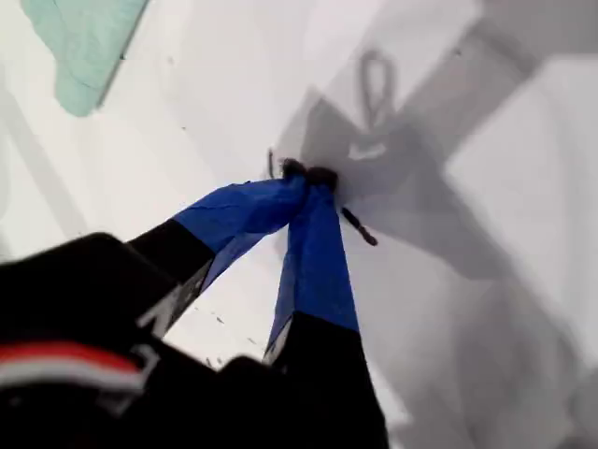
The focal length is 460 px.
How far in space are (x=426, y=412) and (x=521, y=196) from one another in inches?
3.55

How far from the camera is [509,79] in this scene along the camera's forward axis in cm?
11.9

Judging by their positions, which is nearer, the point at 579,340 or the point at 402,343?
the point at 579,340

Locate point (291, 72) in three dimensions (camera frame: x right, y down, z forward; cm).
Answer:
(-0.1, -5.4, 16.4)

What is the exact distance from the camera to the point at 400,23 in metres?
0.13

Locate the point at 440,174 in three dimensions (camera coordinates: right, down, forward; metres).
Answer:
(0.044, -0.015, 0.139)

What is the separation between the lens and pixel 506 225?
13.1cm

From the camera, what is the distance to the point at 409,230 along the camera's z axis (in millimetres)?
152

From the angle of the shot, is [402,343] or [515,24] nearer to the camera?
[515,24]

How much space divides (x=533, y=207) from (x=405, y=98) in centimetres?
4.8

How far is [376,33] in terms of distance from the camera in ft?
0.46

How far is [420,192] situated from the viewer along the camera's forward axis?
14.5cm

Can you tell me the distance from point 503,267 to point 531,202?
21 millimetres

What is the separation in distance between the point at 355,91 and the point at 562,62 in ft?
0.20

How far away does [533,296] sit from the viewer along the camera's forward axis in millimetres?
131

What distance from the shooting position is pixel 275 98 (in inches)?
6.80

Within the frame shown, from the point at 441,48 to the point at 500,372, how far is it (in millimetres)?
100

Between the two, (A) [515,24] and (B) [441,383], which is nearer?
(A) [515,24]

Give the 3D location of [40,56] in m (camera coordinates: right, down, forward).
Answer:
(-0.161, -0.106, 0.292)

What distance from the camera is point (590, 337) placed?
0.12 meters

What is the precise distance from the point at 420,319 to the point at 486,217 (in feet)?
0.15
